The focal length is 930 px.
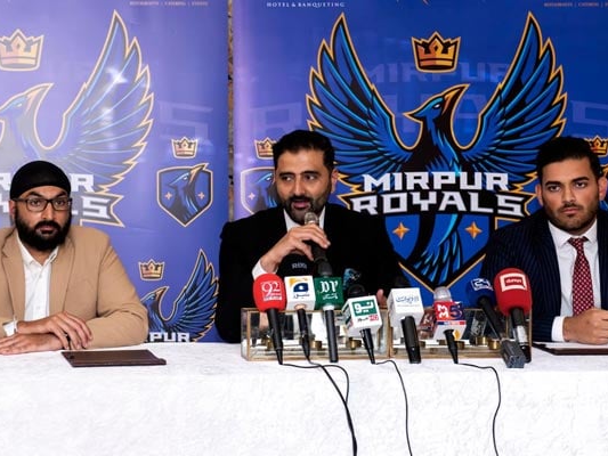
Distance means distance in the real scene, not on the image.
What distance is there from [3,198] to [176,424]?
2.34 meters

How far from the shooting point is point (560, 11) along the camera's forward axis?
4.50m

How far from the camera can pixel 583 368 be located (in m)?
2.43

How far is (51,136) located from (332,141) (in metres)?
1.29

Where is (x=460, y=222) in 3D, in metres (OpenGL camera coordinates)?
(0.74, 0.02, -4.43)

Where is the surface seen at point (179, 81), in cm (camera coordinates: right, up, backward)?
(-57, 67, -430)

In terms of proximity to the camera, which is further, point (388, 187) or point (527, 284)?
point (388, 187)

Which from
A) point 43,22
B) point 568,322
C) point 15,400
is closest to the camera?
point 15,400

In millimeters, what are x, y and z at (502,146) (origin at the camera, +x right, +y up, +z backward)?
(947, 389, -4459)

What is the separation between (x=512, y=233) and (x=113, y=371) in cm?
190

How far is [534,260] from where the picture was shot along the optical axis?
3.58m

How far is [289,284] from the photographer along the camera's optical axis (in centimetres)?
250

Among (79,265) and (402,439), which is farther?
(79,265)

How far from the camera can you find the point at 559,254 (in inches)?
143

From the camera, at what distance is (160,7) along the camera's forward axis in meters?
4.29

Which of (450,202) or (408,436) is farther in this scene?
(450,202)

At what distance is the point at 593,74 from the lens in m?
4.49

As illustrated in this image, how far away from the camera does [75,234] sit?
3700 mm

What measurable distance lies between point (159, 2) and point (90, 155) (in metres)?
0.77

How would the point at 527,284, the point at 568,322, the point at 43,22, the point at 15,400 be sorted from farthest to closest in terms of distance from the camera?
the point at 43,22 > the point at 568,322 > the point at 527,284 > the point at 15,400

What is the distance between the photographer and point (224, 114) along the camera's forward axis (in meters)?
4.32

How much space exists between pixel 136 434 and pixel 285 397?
0.37m

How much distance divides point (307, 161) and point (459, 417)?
1.63 metres
